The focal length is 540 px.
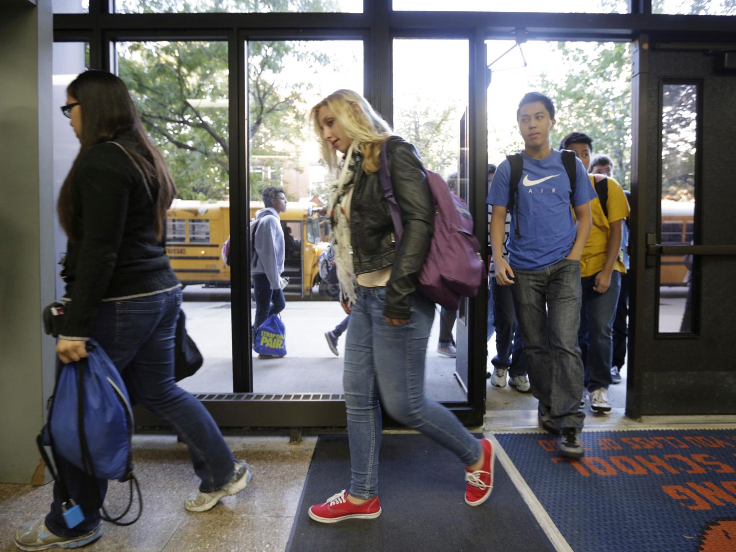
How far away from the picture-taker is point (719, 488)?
8.28 ft

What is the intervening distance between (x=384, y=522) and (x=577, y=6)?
3144mm

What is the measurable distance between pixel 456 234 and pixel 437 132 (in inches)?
61.8

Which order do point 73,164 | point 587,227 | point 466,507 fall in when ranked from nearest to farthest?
point 73,164
point 466,507
point 587,227

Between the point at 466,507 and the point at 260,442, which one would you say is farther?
the point at 260,442

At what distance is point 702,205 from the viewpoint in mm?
3480

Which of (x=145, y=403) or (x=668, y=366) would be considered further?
(x=668, y=366)

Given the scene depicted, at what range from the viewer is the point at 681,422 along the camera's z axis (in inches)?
133

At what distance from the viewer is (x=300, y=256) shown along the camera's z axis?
4.46m

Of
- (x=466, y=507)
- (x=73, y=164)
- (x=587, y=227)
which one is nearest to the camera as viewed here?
(x=73, y=164)

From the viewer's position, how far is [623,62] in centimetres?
433

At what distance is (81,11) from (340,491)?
315 cm

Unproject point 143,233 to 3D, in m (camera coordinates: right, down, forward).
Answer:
(-0.86, -0.16, 2.05)

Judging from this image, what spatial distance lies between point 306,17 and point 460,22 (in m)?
0.91

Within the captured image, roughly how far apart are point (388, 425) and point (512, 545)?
4.18ft

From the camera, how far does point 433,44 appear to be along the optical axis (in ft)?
10.9

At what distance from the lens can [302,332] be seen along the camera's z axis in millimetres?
4109

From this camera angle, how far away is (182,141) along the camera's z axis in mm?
3359

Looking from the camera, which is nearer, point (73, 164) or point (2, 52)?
point (73, 164)

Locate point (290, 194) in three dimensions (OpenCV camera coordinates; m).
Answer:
(-0.51, -0.53, 3.54)

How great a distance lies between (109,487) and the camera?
2.65m

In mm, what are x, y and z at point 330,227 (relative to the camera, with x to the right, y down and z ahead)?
(-158, -208, 2291)

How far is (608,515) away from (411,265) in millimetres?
1417
